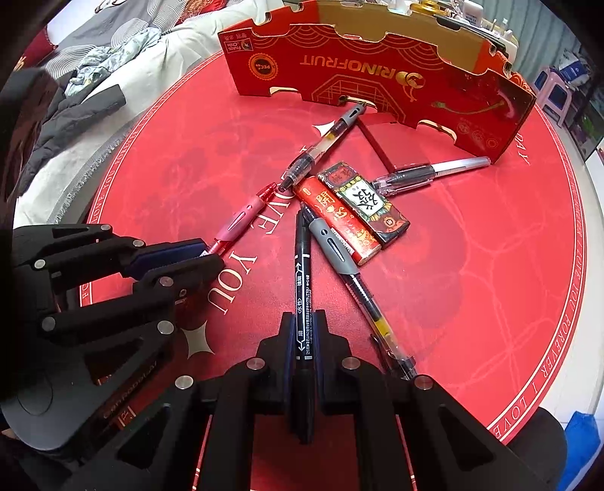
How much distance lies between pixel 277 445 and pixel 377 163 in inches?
7.93

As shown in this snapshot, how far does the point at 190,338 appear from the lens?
0.129m

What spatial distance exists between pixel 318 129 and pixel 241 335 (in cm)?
17.1

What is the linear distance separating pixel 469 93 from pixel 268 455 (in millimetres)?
282

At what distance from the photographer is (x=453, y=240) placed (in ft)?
0.438

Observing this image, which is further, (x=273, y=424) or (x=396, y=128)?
(x=396, y=128)

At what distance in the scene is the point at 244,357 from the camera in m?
0.123

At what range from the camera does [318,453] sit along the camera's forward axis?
99 mm

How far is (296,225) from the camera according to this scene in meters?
0.143

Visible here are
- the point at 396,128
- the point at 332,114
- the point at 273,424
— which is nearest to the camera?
the point at 273,424

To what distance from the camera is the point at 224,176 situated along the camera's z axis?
170 millimetres

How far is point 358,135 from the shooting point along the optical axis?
17.1cm

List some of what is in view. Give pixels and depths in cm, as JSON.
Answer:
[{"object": "grey-grip pen", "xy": [340, 253], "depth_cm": 12.5}, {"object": "black marker", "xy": [303, 272], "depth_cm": 13.0}]

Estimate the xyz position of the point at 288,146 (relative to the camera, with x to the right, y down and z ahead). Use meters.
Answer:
(-0.013, -0.091, 0.174)

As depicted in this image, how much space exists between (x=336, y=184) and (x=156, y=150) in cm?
20.7

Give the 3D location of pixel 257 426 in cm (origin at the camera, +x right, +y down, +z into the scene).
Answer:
(-2.7, 9.8, 10.7)

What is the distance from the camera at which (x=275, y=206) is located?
0.154 m

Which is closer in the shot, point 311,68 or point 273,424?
point 273,424
